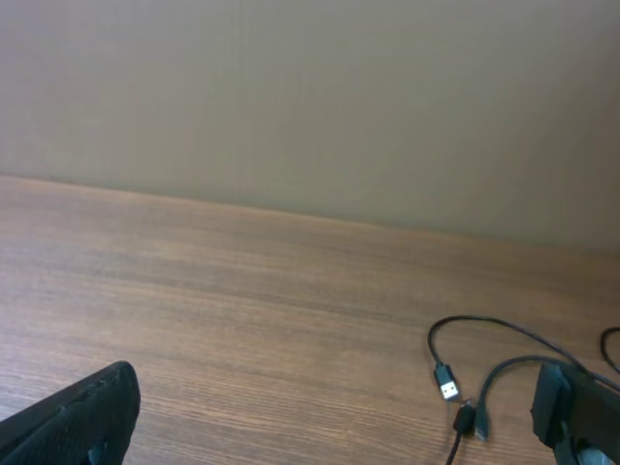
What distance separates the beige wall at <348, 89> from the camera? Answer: Approximately 56.9 cm.
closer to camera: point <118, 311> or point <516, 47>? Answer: Point <118, 311>.
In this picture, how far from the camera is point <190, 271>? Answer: Approximately 48.3 cm.
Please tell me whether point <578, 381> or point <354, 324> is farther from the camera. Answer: Point <354, 324>.
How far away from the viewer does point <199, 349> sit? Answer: Approximately 37.3 cm.
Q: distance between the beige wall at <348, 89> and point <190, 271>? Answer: Approximately 31.5 cm.
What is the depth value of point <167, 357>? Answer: Approximately 36.2 cm.
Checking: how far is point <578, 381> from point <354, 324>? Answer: Approximately 33.9 cm.
